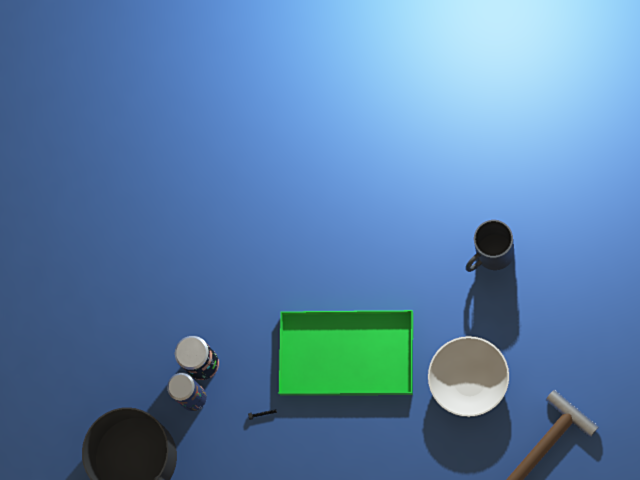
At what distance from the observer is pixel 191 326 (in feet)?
12.156

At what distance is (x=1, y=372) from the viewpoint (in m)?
3.731

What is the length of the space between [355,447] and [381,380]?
140mm

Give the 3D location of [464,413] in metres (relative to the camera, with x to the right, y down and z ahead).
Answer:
(0.277, 0.332, 3.554)

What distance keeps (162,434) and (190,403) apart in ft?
0.379

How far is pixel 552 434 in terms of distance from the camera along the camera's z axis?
3535mm

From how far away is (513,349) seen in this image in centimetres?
361.1

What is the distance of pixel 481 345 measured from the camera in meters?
3.589

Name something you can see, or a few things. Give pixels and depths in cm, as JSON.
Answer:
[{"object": "can", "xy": [186, 392], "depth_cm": 353.4}, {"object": "tray", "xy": [346, 353], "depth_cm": 364.8}]

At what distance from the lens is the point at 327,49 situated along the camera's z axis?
3817 millimetres

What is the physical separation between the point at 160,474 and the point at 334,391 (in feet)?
1.235

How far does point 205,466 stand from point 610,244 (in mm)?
904

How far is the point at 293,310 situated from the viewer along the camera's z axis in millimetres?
3687

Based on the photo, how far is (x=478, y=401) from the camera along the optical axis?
11.767ft

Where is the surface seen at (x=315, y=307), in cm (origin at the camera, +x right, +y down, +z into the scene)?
(-0.9, 13.4, 368.3)
